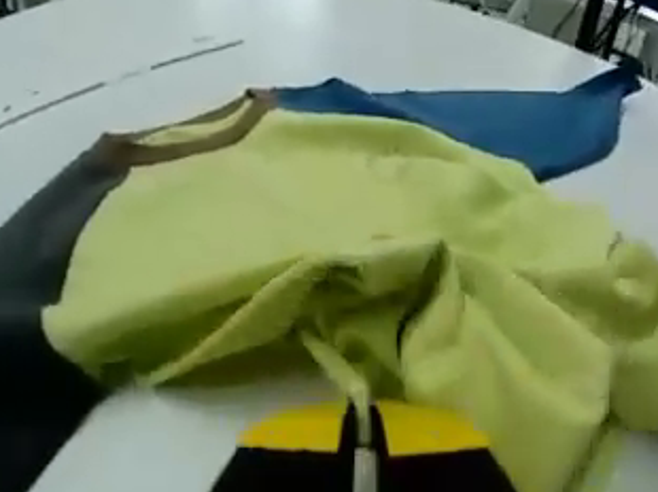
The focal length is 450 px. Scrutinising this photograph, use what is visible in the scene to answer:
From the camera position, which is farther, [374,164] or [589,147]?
[589,147]

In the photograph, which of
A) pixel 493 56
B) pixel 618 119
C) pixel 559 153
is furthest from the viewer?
pixel 493 56

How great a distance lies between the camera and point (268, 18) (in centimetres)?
54.4

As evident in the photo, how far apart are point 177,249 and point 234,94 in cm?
19.2

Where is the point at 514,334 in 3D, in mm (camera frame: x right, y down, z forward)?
(62, 30, 139)

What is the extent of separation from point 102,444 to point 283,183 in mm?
169

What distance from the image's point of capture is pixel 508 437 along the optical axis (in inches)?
4.63

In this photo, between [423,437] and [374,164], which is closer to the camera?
[423,437]

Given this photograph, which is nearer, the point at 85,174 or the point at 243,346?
the point at 243,346

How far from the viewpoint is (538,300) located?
0.14m

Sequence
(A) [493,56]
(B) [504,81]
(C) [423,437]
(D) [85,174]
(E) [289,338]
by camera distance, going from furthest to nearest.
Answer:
1. (A) [493,56]
2. (B) [504,81]
3. (D) [85,174]
4. (E) [289,338]
5. (C) [423,437]

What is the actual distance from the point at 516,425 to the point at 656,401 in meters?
0.07

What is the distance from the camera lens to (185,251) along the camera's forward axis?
20.8cm

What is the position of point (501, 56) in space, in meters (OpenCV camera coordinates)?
(0.213, -0.234, 0.491)

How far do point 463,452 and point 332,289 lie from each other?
7.9cm

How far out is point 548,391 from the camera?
0.395 feet

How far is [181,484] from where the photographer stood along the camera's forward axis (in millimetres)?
133

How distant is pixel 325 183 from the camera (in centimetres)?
25.7

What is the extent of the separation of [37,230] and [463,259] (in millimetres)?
221

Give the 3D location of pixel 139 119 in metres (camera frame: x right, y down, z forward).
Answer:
(-0.149, -0.095, 0.316)

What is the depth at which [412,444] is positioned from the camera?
0.09 m

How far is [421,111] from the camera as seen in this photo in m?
0.34
